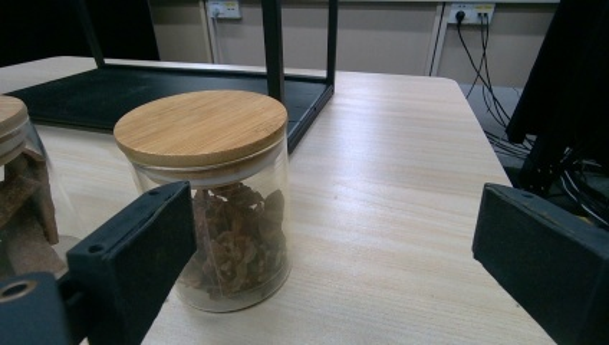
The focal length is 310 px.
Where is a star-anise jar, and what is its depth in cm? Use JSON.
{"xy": [201, 138], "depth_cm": 11.0}
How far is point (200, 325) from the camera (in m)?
0.143
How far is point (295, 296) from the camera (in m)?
0.155
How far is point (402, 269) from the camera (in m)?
0.169
